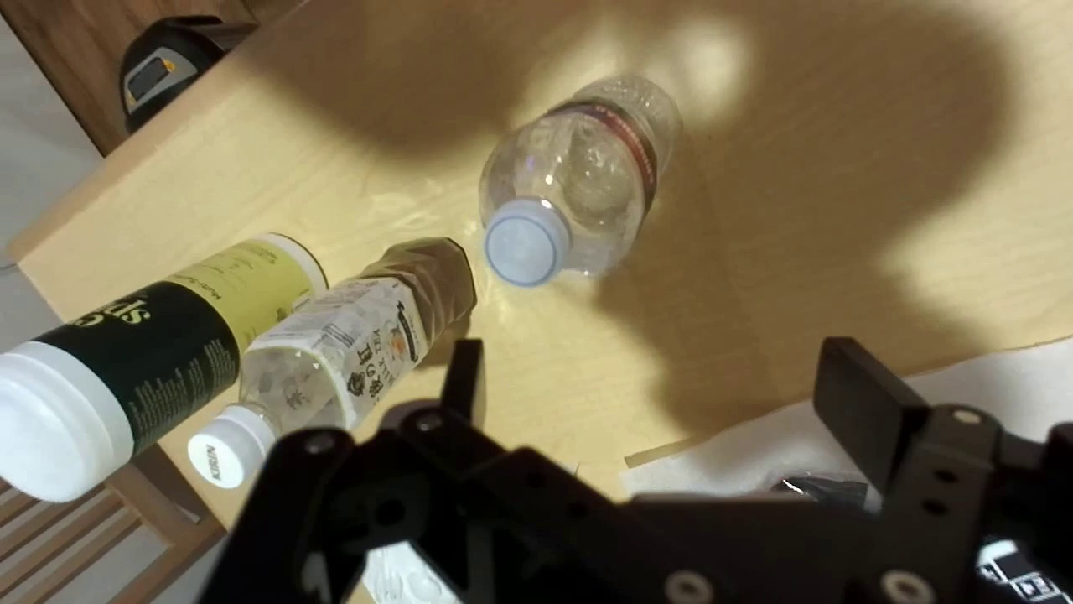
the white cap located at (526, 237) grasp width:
2.8 cm
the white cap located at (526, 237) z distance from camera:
19.5 cm
